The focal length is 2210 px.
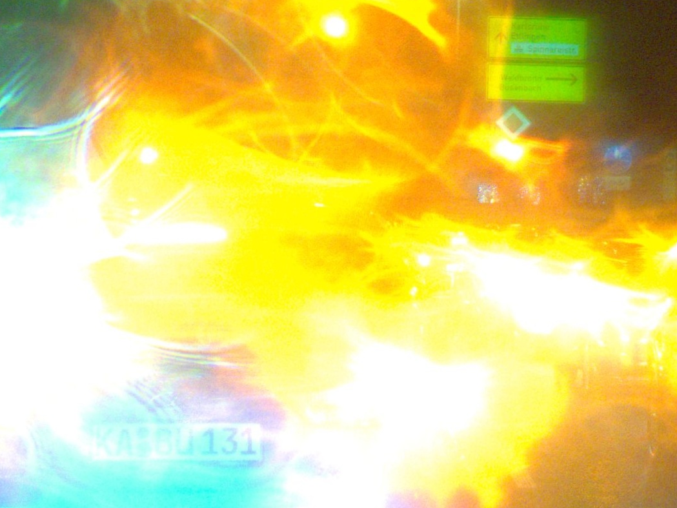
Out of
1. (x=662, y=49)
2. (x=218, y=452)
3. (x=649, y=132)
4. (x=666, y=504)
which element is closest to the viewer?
(x=218, y=452)

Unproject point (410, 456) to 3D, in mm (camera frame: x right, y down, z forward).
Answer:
(199, 559, 6153)

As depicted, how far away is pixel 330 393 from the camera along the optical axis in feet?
20.1

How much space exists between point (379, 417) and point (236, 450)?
16.1 inches

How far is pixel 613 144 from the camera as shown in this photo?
46351mm

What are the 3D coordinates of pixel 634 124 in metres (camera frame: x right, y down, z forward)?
(6.22, -2.69, 46.35)

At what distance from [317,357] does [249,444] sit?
305 mm

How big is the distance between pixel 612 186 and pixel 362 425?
40726mm

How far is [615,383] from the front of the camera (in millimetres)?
19113

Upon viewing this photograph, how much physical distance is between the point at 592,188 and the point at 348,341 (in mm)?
40720

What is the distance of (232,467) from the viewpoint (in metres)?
6.07

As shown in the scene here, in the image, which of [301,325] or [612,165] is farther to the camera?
[612,165]

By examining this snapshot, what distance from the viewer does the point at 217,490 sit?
610 cm

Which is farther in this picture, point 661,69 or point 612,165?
point 661,69

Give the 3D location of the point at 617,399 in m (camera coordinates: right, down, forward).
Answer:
(2.41, 1.25, 19.09)

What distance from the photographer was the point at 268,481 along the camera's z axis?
609cm

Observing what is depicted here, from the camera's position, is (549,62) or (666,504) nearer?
(666,504)

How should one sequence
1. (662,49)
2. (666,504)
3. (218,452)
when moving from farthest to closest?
1. (662,49)
2. (666,504)
3. (218,452)

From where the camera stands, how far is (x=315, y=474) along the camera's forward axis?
241 inches

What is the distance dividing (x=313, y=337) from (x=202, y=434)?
41 cm

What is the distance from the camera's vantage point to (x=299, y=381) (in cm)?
613

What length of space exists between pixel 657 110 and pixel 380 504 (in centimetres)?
4477

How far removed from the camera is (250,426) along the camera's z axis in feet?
20.2
